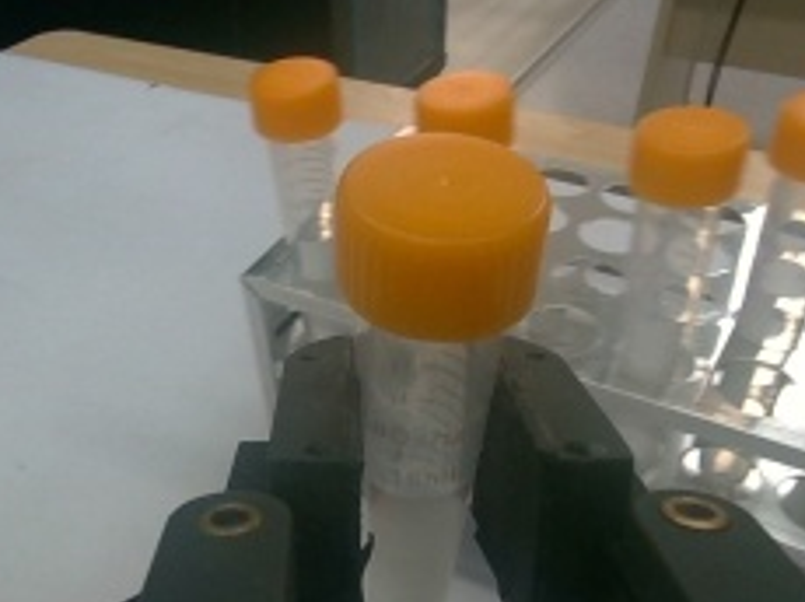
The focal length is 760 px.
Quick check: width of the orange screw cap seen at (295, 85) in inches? 0.8 in.
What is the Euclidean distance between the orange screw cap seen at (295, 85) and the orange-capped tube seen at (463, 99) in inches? 1.5 in.
